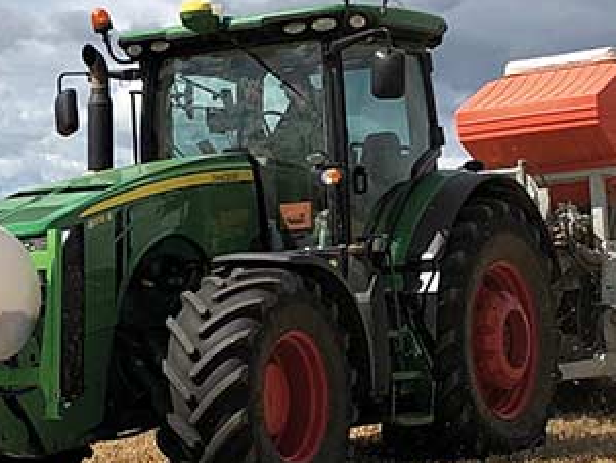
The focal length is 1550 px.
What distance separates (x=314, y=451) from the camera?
711cm

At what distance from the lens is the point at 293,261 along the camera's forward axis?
7046 millimetres

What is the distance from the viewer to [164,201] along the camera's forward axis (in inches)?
283

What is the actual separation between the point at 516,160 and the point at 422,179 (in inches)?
118

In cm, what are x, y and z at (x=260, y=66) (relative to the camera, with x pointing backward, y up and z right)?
(-797, 84, -24)

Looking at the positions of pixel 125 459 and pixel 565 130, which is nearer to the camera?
pixel 125 459

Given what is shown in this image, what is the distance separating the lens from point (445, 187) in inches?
334

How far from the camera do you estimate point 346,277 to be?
754cm

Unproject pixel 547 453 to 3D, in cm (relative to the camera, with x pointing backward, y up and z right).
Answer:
(-853, -121, 130)

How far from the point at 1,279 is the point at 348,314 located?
2.02 metres

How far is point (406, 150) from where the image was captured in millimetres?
8392

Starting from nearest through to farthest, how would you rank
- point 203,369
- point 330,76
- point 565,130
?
point 203,369, point 330,76, point 565,130

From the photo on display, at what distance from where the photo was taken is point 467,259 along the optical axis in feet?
27.2

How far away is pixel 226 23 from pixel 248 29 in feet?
0.39

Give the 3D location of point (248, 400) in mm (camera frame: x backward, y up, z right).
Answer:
(-6538, -714, -251)

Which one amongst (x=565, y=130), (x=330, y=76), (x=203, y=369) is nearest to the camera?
(x=203, y=369)

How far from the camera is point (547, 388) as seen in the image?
8911mm

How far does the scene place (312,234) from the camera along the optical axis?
7.77 m

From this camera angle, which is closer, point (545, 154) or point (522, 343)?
point (522, 343)

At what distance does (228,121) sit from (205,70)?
0.30m

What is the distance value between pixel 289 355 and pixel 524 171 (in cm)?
456

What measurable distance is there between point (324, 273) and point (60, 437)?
1.49 m

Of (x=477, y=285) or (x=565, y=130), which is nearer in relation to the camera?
(x=477, y=285)
